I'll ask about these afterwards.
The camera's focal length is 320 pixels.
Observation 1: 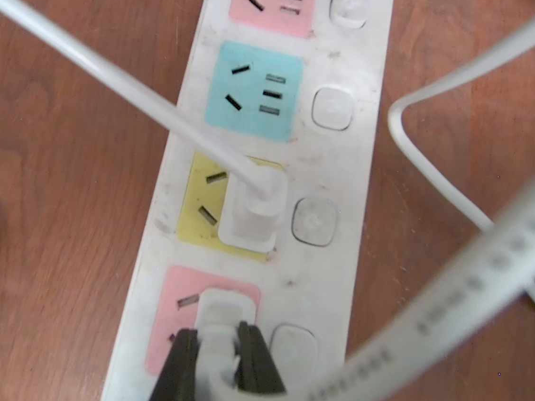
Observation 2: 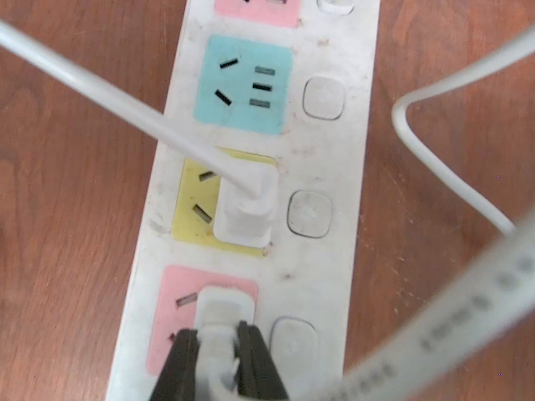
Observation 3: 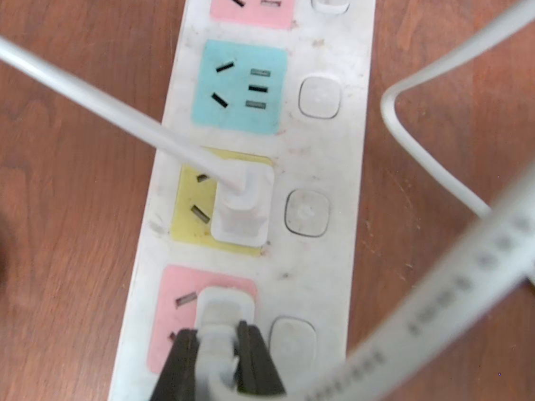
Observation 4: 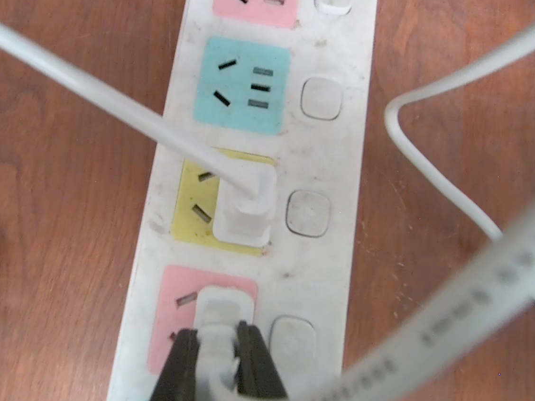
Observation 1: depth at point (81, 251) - 13.4 cm
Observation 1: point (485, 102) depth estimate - 16.9 cm
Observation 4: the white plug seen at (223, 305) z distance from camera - 9.9 cm
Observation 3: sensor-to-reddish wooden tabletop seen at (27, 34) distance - 14.2 cm
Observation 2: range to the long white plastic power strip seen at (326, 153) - 11.1 cm
